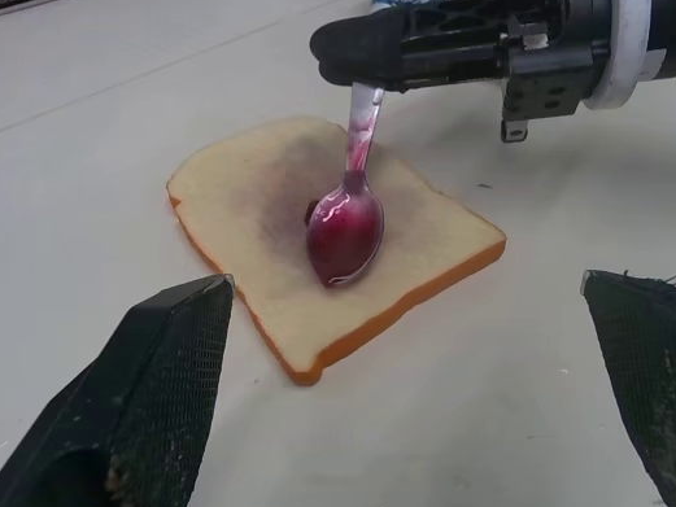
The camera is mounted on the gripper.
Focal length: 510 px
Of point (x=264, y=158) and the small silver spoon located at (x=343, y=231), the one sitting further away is point (x=264, y=158).
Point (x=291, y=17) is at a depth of 16 inches.
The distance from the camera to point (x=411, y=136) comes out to 11 inches.
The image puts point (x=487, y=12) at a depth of 7 inches.
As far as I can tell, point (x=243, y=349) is 8 inches from the camera.
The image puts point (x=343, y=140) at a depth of 11 inches.
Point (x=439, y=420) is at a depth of 7 inches.
